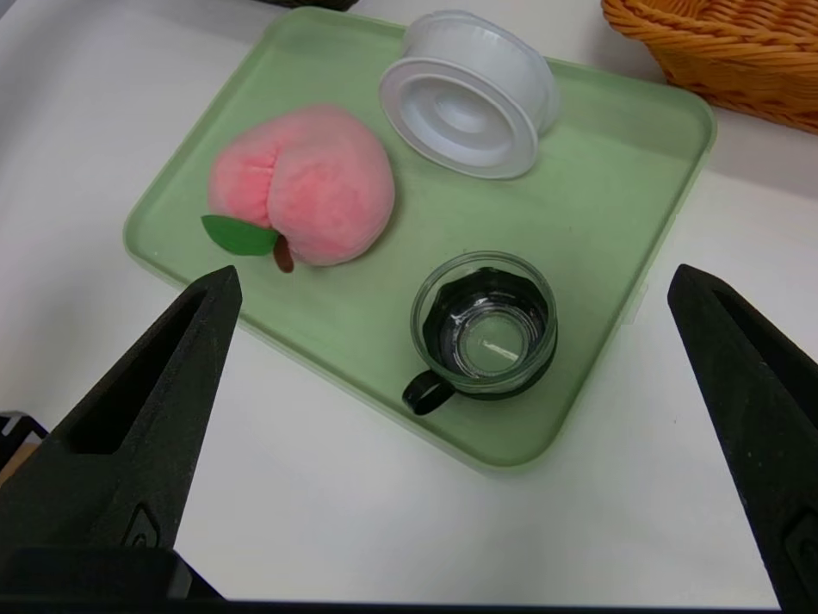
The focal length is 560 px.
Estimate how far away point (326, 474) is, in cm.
34.0
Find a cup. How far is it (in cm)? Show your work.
Position in the image: (482, 307)
Edges: (459, 256), (489, 400)
Span in the image = sqrt((489 - 459)**2 + (400 - 256)**2) = 147 px
Physical span ~ 8.0 cm
Distance = focal length * physical span / span in the image = 560 * 8.0 / 147 = 30.5 cm
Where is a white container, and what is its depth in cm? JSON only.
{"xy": [467, 91], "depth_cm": 31.3}
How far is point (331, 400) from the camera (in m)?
0.36
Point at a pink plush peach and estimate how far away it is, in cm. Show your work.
Position in the image: (299, 176)
Edges: (211, 168), (394, 195)
Span in the image = sqrt((394 - 211)**2 + (195 - 168)**2) = 185 px
Physical span ~ 11.2 cm
Distance = focal length * physical span / span in the image = 560 * 11.2 / 185 = 33.9 cm
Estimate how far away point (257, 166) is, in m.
0.34
